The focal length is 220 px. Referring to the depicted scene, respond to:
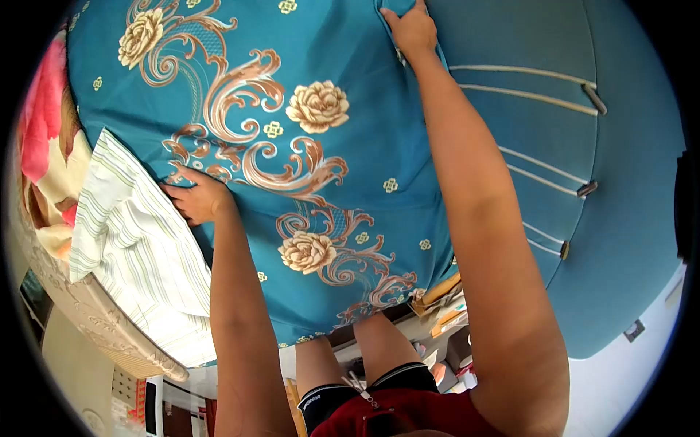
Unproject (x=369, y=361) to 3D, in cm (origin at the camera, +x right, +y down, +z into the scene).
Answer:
(5.4, 44.7, 53.4)

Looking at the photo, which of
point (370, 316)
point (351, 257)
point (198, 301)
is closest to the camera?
point (198, 301)

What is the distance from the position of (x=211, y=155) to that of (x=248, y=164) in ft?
0.21

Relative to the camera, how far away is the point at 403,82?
13.94 inches

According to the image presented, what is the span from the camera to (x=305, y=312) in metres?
0.54

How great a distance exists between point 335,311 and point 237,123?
0.51 metres

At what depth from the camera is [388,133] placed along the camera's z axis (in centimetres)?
39.2

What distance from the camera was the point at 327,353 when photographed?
583mm

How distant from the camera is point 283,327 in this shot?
0.55m

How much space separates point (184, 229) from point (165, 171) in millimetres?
117

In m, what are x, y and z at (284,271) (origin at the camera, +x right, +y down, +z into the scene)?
(-0.147, 0.145, 0.470)

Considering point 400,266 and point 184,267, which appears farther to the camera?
point 400,266

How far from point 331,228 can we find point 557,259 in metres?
0.45

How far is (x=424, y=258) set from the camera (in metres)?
0.55

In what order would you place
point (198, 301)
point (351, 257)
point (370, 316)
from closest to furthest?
point (198, 301) → point (351, 257) → point (370, 316)

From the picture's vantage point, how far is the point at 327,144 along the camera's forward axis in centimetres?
37.9

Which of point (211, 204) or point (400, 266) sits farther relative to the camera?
point (400, 266)

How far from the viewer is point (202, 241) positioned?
38.6 centimetres

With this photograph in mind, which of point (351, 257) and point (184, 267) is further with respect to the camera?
point (351, 257)

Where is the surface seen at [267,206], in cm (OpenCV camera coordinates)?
(-15.6, -0.1, 40.0)

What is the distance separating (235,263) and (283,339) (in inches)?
17.06

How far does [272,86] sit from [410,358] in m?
0.71

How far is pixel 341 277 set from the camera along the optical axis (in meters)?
0.51
